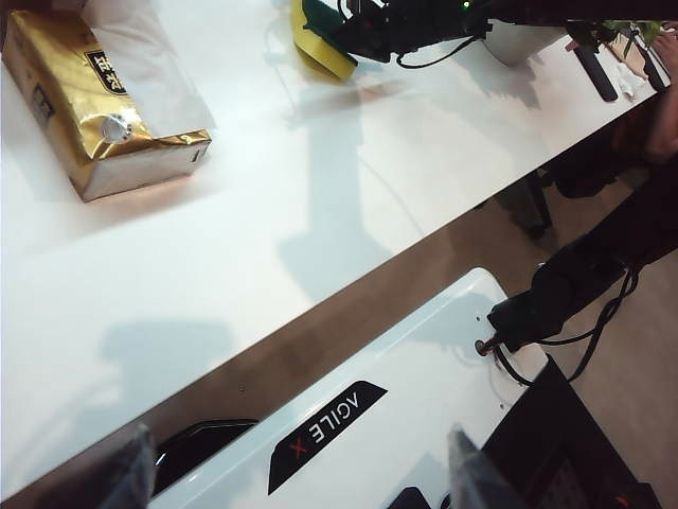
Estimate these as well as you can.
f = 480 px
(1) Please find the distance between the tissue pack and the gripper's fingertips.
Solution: 0.351 m
